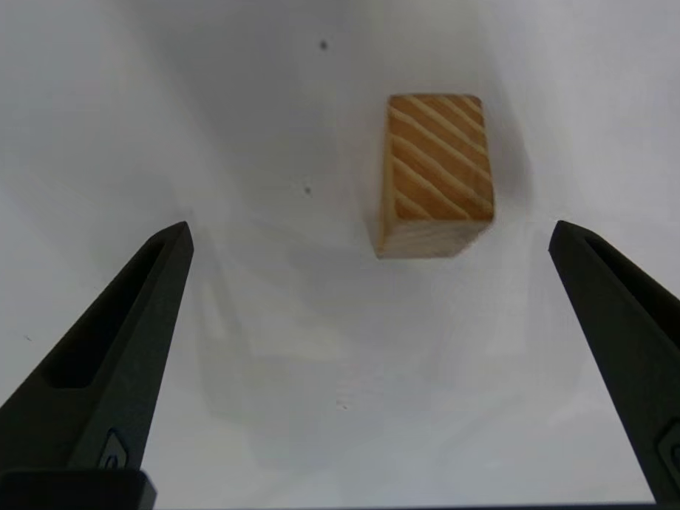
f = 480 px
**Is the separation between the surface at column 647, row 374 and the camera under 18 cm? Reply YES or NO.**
YES

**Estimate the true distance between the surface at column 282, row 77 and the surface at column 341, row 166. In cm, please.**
About 2.8 cm

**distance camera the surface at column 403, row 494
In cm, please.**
About 20.7 cm

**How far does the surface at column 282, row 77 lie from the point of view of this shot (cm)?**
About 12.2 cm

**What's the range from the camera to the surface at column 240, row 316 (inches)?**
About 6.1 in

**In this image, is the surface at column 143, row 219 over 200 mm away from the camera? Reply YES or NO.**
NO

